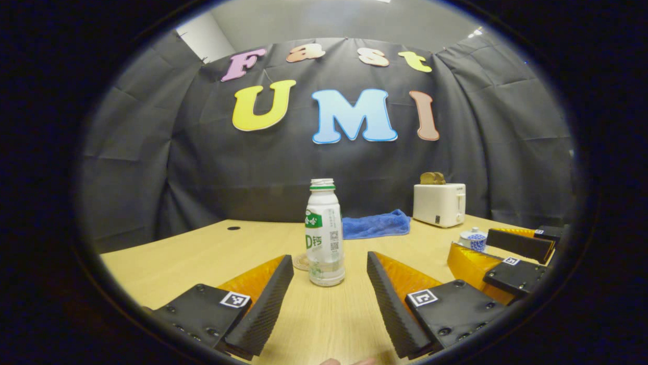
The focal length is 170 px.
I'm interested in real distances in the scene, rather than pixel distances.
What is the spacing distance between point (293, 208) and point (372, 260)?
0.536 m

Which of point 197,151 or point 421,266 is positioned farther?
point 197,151

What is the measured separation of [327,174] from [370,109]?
35.4 cm

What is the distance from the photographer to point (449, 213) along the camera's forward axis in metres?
0.421

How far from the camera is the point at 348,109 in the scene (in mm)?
609

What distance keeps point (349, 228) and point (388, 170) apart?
30.0 cm

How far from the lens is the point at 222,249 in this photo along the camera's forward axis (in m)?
0.365

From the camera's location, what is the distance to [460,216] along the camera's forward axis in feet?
1.305

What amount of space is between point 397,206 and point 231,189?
2.263 feet

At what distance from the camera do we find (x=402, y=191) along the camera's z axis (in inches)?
24.18

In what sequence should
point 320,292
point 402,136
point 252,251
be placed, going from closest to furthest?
point 320,292, point 252,251, point 402,136

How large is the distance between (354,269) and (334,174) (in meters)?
0.399

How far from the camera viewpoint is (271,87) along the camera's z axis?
618mm

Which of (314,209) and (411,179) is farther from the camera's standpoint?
(411,179)

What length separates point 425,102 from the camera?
62.0cm

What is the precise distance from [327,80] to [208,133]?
0.616 metres

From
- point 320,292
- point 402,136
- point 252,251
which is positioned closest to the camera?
point 320,292

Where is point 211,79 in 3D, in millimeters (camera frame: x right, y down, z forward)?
(-657, -677, 620)

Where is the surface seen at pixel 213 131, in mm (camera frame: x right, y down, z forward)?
(-511, -265, 615)

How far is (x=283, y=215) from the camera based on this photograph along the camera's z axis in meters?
0.628

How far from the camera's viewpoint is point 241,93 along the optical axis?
61.7 centimetres

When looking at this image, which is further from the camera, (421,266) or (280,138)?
(280,138)

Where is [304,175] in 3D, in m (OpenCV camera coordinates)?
(-0.072, -0.031, 0.617)
